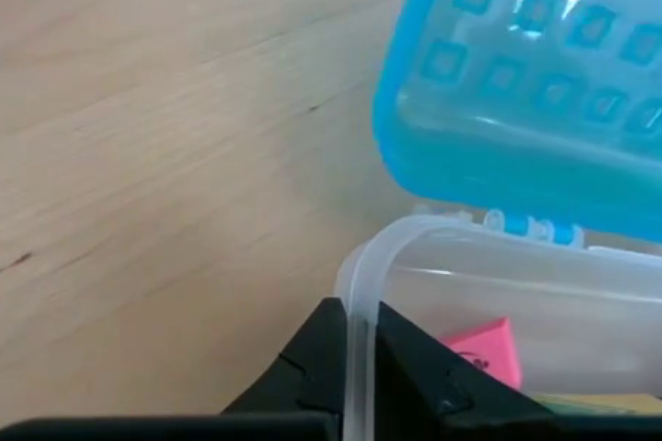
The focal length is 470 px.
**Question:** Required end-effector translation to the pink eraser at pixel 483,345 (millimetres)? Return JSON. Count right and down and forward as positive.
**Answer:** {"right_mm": 36, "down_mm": 11, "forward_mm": 9}

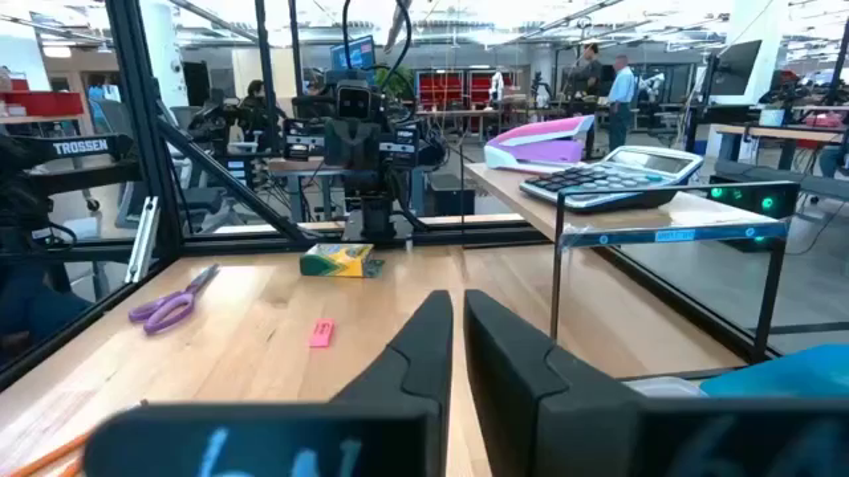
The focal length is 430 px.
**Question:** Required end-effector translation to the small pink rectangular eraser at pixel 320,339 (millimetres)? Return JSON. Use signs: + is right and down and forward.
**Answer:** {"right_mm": -126, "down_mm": 218, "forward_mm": 310}

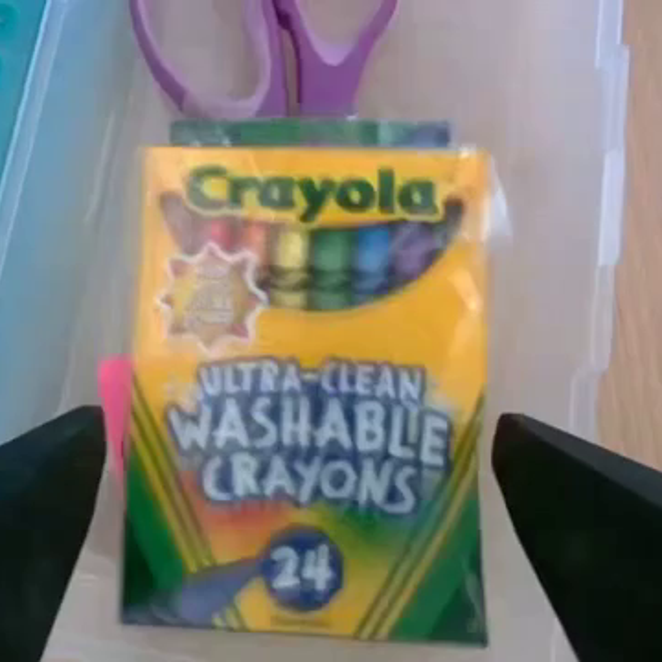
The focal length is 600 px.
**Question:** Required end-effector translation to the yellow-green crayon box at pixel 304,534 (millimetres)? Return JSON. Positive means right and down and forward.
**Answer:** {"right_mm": 1, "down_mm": 18, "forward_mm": -3}

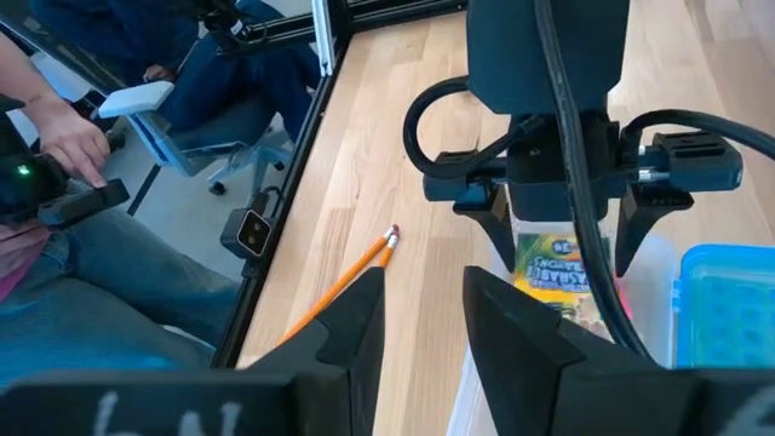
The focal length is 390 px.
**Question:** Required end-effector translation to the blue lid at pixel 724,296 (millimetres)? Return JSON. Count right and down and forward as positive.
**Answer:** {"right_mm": 247, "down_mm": 105, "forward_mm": 161}

